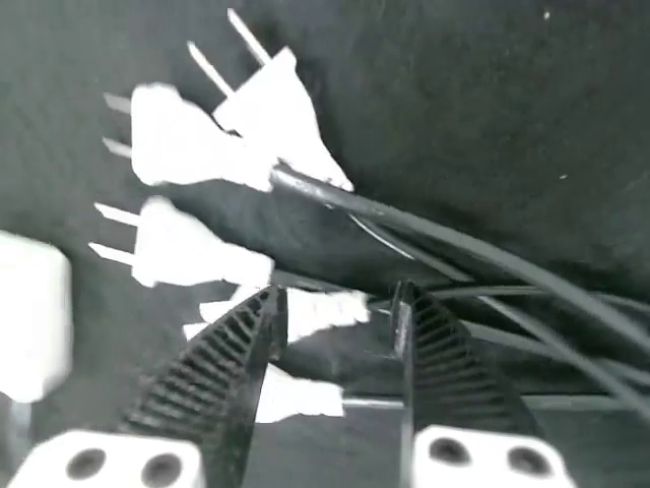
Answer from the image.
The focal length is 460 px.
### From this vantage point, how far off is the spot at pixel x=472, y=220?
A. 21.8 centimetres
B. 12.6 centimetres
B

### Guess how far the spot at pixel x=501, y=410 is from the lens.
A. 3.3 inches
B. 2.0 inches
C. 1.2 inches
A

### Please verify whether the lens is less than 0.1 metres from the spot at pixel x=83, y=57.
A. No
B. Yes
A

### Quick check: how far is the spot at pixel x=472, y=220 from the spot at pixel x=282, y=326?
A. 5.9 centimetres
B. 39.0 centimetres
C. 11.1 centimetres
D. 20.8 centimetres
A

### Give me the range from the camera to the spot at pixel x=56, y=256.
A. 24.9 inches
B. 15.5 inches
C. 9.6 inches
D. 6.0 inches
D

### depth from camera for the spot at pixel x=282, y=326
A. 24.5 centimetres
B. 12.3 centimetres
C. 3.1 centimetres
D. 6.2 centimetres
B

